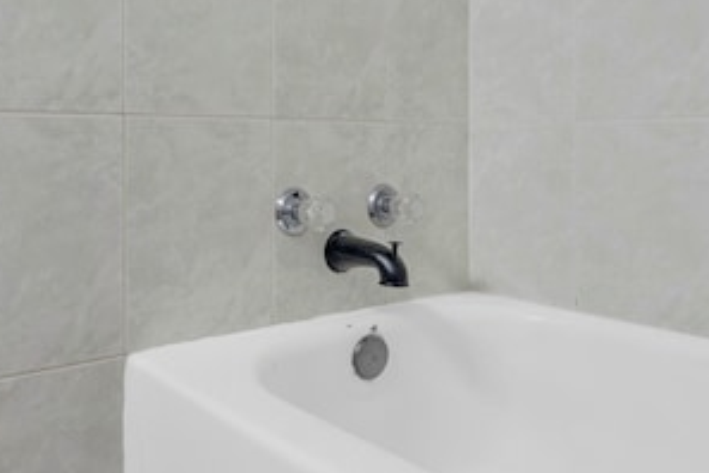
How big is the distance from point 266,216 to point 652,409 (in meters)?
0.69

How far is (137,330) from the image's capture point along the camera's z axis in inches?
45.0

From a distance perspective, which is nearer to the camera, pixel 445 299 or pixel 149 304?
pixel 149 304

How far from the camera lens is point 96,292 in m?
1.09

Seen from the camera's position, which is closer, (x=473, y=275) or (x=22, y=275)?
(x=22, y=275)

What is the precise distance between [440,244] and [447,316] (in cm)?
20

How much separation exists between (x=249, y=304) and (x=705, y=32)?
0.87 meters

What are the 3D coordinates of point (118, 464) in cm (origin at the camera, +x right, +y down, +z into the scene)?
(-36, 34, 115)

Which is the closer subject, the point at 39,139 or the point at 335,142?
the point at 39,139

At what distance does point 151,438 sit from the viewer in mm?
1078

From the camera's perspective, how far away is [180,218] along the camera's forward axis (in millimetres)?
1168

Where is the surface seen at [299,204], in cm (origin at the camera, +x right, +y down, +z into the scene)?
(-10, -6, 128)

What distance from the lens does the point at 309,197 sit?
4.29 feet

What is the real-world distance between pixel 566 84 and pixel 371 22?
39cm

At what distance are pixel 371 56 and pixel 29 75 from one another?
0.65 m

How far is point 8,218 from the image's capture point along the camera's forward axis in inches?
39.0

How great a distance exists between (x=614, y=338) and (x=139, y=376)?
0.77 meters

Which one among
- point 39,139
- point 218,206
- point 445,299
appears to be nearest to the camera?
point 39,139

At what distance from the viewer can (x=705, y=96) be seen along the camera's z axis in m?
1.21

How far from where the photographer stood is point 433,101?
4.98 feet

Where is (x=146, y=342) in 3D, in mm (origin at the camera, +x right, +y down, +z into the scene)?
(-324, 161, 1156)

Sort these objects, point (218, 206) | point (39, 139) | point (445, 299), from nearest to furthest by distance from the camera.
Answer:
point (39, 139) < point (218, 206) < point (445, 299)

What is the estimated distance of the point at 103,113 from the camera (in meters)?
1.06
